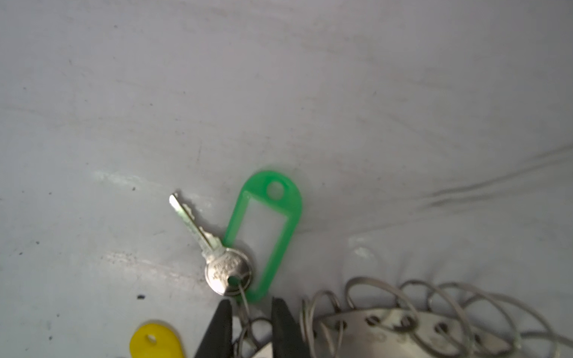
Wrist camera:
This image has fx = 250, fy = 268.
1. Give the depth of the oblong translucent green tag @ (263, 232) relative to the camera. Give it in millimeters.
93 mm
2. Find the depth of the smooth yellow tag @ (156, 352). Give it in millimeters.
102 mm
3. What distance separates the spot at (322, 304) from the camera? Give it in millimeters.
100 mm
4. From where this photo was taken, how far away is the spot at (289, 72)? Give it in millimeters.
82 mm
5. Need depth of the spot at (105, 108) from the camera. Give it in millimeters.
82 mm
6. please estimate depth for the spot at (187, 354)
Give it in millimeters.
104 mm
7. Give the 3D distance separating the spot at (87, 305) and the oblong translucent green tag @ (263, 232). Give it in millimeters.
83 mm
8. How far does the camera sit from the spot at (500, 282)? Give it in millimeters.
99 mm
